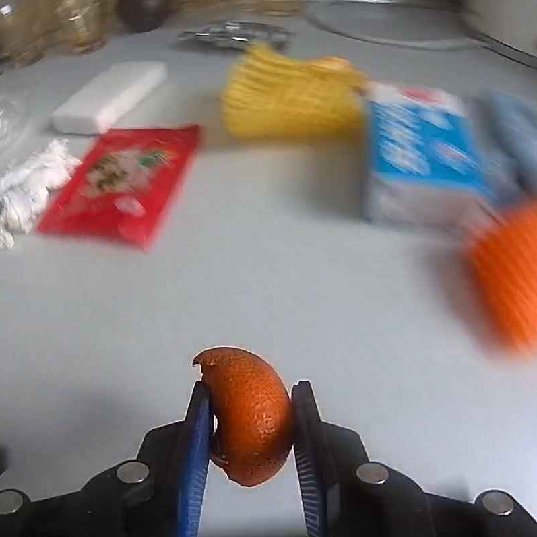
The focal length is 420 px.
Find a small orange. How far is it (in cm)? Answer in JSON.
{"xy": [250, 399], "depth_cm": 10.7}
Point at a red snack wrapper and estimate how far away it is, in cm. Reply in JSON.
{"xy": [118, 195], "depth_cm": 25.6}
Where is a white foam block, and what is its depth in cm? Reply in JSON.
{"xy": [92, 110], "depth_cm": 30.6}
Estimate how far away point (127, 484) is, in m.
0.08
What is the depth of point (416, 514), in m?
0.07
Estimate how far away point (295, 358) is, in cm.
19.8
